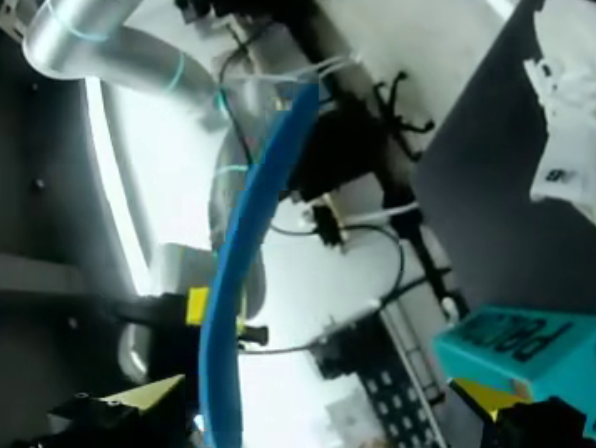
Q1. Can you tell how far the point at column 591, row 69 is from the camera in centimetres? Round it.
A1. 19

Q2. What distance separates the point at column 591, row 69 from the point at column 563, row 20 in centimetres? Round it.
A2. 5

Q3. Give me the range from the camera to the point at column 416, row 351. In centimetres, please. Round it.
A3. 297

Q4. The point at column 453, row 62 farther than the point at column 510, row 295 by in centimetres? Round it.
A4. 94

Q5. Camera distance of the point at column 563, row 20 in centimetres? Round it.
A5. 20

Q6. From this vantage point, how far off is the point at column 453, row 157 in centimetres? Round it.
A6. 62

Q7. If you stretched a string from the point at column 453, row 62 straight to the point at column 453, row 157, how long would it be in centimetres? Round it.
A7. 125

